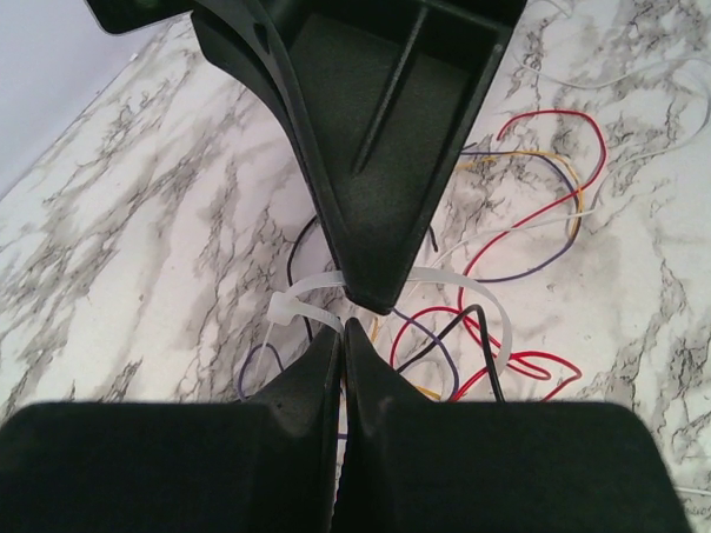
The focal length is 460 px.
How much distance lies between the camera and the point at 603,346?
9.78 inches

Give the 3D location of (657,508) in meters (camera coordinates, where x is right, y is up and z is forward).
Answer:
(0.019, -0.015, 0.029)

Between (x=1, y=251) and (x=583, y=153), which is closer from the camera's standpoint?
(x=583, y=153)

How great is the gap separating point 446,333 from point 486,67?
7.24 inches

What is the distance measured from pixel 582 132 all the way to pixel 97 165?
46.6 cm

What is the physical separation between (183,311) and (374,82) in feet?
0.879

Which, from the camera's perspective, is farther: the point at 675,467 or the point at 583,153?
the point at 583,153

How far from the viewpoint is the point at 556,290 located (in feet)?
0.895

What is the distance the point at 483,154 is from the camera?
13.48 inches

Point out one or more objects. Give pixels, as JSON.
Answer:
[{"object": "wires", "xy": [538, 210]}]

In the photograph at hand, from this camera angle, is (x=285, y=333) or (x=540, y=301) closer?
(x=540, y=301)

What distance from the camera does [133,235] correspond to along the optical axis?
408 mm

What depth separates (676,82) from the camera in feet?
1.073

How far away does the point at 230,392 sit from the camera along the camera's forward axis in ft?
0.975

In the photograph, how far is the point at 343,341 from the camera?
0.127 meters

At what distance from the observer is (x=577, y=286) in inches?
10.62

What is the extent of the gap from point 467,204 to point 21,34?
21.78 inches

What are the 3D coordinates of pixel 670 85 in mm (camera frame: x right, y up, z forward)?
(224, 129, 327)
